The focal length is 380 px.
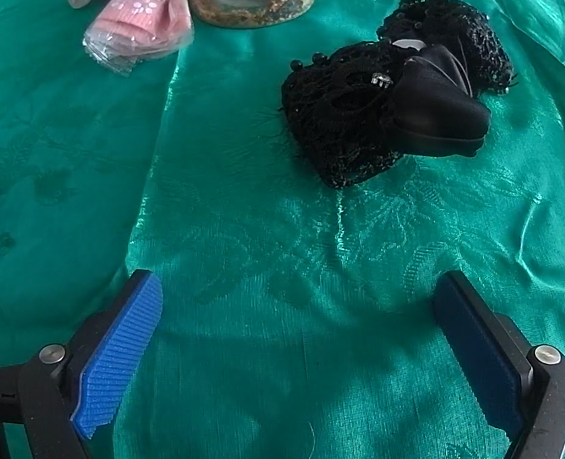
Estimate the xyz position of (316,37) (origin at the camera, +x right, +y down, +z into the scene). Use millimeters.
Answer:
(19, -107, 191)

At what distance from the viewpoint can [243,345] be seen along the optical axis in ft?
0.376

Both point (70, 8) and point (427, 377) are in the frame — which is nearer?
point (427, 377)

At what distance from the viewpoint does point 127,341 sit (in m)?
0.091

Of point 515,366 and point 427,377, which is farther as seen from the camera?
point 427,377

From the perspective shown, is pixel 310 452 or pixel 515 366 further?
pixel 310 452

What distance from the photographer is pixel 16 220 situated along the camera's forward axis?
0.458ft

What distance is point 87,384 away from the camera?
0.067 metres

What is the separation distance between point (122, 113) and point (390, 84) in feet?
0.415

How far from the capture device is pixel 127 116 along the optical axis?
0.545ft

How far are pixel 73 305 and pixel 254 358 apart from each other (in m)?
0.069

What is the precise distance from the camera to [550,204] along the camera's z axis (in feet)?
0.426

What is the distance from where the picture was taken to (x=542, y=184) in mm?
135

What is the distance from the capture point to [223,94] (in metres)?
0.170

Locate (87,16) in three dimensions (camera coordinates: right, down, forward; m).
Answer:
(-0.150, -0.154, 0.223)

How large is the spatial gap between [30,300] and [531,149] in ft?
0.730

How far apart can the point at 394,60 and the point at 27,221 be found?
16.7cm
